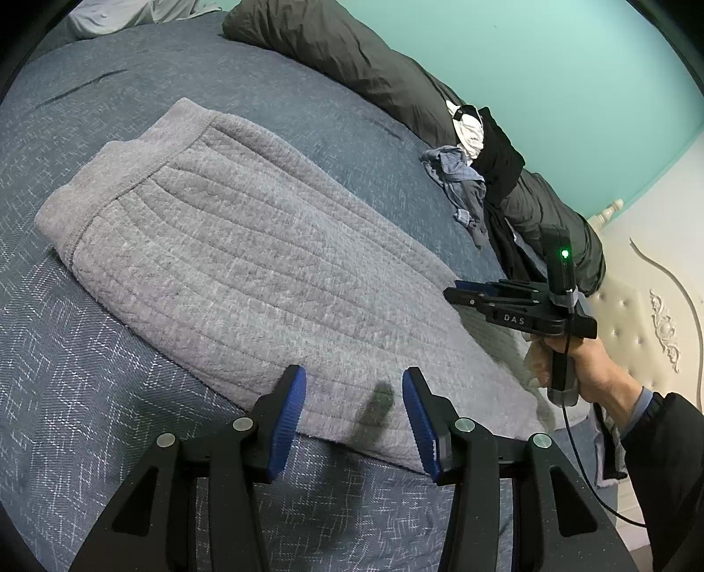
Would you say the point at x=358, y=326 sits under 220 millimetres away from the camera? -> yes
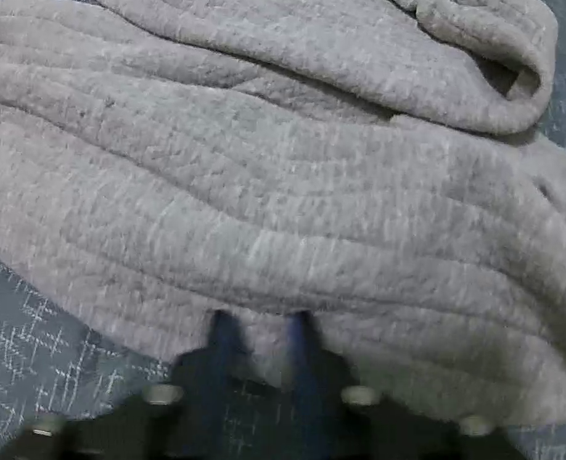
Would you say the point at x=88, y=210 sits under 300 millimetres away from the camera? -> yes
